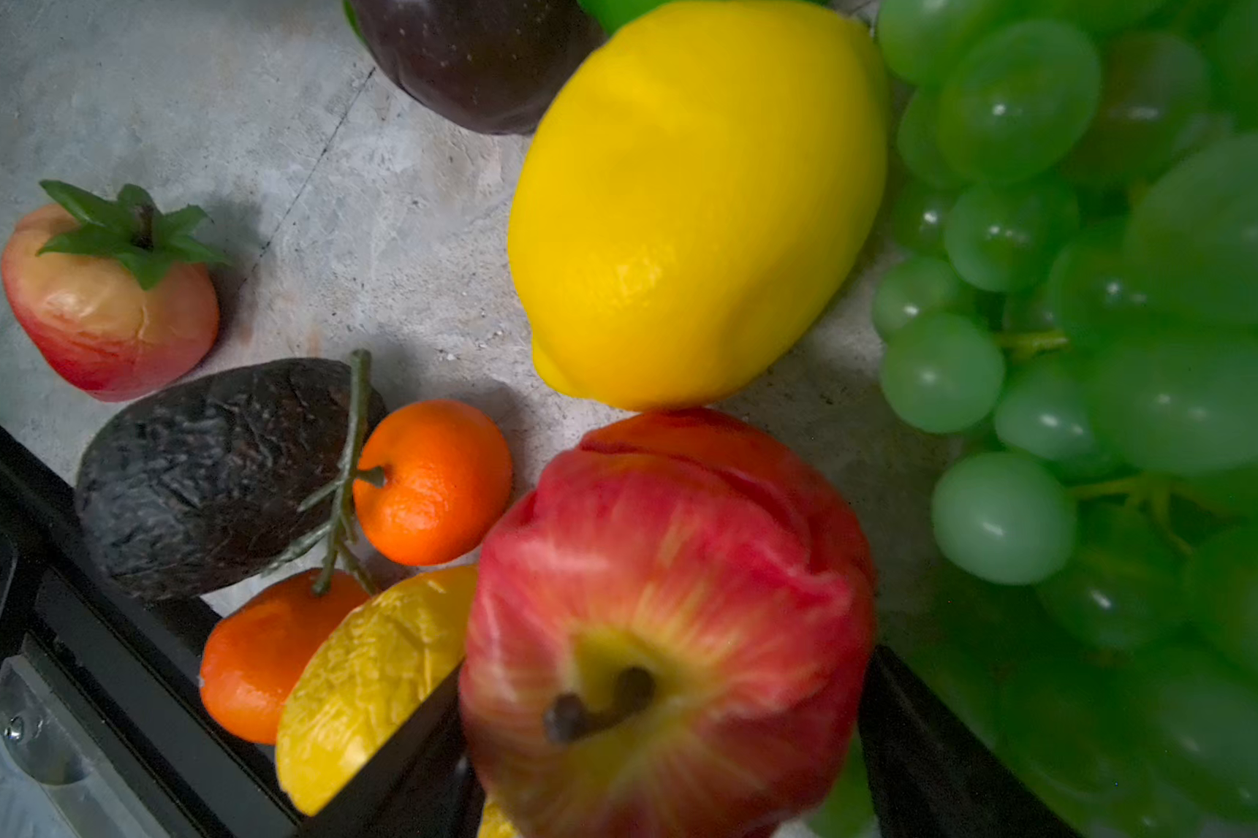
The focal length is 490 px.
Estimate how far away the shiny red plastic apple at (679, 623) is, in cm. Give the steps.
Actual span ≈ 5.5 cm
Edge pixels: (470, 623), (873, 623)
Span in pixels = 873 − 470 = 403 px
Distance = focal length × actual span ÷ span in pixels = 490 × 5.5 ÷ 403 = 6.7 cm
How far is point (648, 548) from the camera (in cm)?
6.3
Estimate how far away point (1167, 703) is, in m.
0.06
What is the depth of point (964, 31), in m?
0.07
